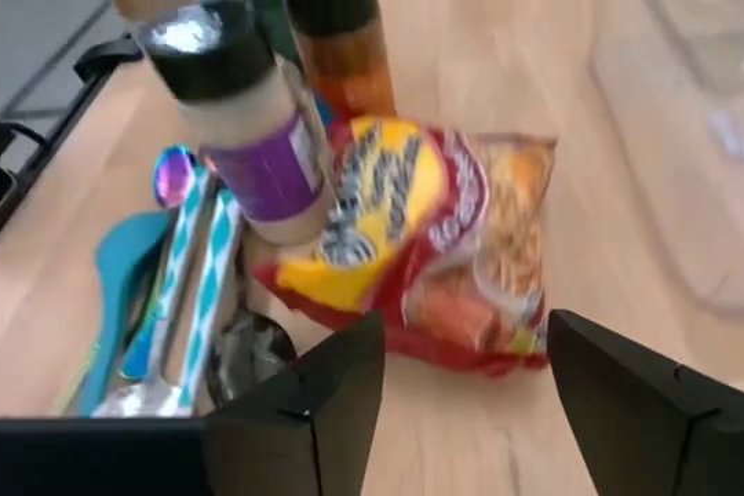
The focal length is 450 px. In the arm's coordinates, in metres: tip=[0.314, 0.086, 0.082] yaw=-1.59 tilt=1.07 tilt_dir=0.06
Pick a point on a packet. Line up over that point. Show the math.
Packet: pixel (427, 241)
Spot straight below the gripper: (481, 440)
Offset right in the image ~ -0.012 m
Offset up in the image ~ 0.052 m
Image right, in the arm's axes = (cos(yaw), sin(yaw)) = (cos(-1.59), sin(-1.59)) = (-0.019, -1.000)
Image up, in the arm's axes = (-sin(yaw), cos(yaw)) = (1.000, -0.019)
Move = offset right * image right + offset up * image up = -0.012 * (-0.019, -1.000) + 0.052 * (1.000, -0.019) = (0.052, 0.011) m
Goal = tip + move = (0.314, 0.086) + (0.052, 0.011) = (0.366, 0.097) m
Distance to move = sqrt(0.052**2 + 0.011**2) = 0.053 m
Already lined up (within 0.02 m)? 0.053 >= 0.02, so no
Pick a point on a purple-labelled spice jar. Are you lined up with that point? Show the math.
Purple-labelled spice jar: pixel (248, 127)
Spot straight below the gripper: (481, 440)
Offset right in the image ~ -0.083 m
Offset up in the image ~ 0.099 m
Image right, in the arm's axes = (cos(yaw), sin(yaw)) = (cos(-1.59), sin(-1.59)) = (-0.019, -1.000)
Image up, in the arm's axes = (-sin(yaw), cos(yaw)) = (1.000, -0.019)
Move = offset right * image right + offset up * image up = -0.083 * (-0.019, -1.000) + 0.099 * (1.000, -0.019) = (0.101, 0.081) m
Goal = tip + move = (0.314, 0.086) + (0.101, 0.081) = (0.415, 0.167) m
Distance to move = sqrt(0.101**2 + 0.081**2) = 0.129 m
Lined up (within 0.02 m)? 0.129 >= 0.02, so no
